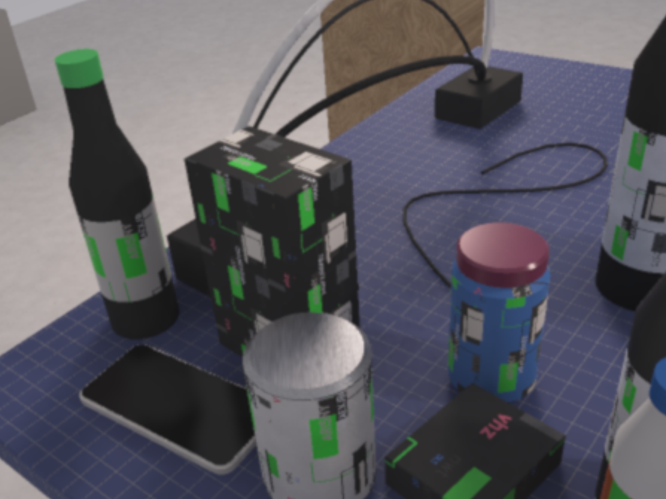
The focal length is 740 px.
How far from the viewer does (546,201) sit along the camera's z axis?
0.75 m

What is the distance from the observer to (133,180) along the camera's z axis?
0.54m

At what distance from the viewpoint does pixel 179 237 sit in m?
0.64

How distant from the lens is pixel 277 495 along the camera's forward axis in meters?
0.45

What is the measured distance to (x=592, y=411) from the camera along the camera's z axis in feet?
1.70

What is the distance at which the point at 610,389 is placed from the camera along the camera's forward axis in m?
0.53

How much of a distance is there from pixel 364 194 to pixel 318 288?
0.977 ft

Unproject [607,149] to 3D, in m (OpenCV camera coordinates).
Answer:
(0.298, -0.108, 0.835)

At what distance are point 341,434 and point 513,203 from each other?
40.9 centimetres

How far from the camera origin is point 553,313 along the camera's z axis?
1.994 feet

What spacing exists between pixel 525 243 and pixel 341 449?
6.99 inches

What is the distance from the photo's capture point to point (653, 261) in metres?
0.57

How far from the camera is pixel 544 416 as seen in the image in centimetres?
51.6

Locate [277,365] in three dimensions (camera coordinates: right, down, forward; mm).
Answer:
(-31, 65, 411)

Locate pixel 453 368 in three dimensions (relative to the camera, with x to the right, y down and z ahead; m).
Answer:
(0.085, 0.085, 0.529)

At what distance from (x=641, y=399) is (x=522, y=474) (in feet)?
0.30
